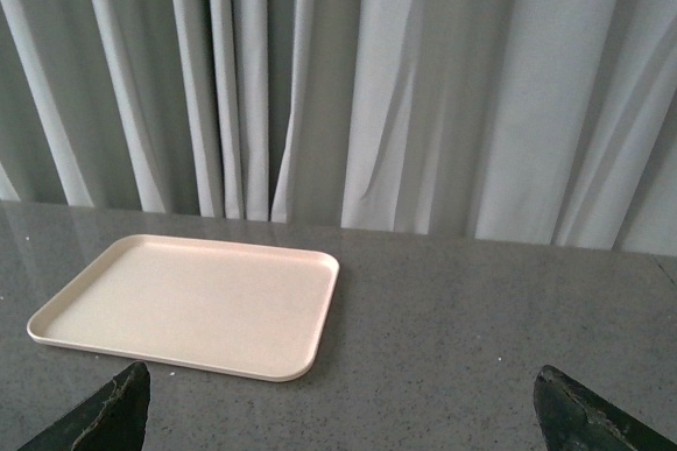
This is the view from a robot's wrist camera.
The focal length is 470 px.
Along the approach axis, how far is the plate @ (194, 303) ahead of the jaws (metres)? 0.362
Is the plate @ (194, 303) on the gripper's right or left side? left
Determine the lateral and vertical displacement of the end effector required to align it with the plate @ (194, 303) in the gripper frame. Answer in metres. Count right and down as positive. (-0.134, 0.223)
